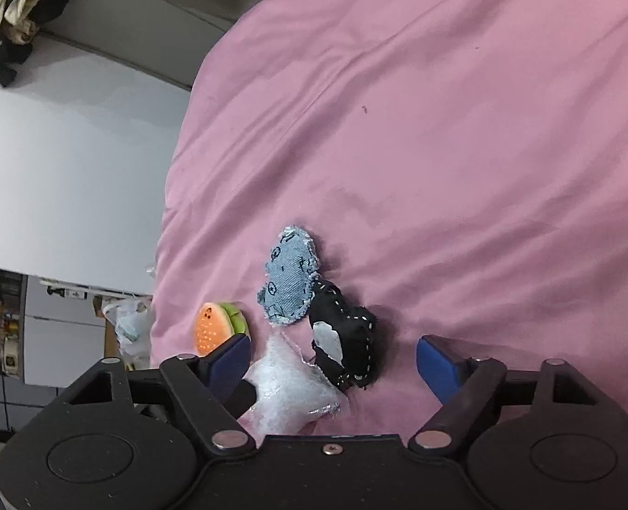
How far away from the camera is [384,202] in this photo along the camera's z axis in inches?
6.86

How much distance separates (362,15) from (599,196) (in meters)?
0.206

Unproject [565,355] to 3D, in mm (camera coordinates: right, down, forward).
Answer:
(88, 36, 95)

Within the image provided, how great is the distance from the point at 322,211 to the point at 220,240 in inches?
4.79

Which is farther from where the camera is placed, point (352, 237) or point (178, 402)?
point (352, 237)

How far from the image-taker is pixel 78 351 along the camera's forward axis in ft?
6.132

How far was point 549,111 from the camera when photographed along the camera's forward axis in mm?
113

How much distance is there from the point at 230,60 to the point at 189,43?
93.8 cm

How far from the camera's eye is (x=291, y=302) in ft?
0.674

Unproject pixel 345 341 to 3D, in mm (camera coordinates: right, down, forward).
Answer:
(14, 39, 152)

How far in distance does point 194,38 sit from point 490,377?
4.299 ft

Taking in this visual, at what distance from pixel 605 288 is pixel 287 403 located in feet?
0.535

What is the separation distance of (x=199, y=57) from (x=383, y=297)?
131.0 centimetres

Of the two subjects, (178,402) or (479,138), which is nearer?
(178,402)

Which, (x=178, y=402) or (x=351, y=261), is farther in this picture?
(x=351, y=261)

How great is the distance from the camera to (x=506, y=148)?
12.8 centimetres

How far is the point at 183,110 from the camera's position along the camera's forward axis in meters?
1.323

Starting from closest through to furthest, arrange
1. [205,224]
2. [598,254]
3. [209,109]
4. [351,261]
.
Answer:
[598,254] < [351,261] < [205,224] < [209,109]

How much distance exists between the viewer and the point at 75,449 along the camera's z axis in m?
0.044

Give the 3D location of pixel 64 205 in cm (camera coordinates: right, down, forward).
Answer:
(-89.2, -17.5, 99.3)

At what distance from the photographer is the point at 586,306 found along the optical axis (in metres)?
0.092

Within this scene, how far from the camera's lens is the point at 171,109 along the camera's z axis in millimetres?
1282

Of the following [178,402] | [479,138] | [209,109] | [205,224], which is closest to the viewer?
[178,402]
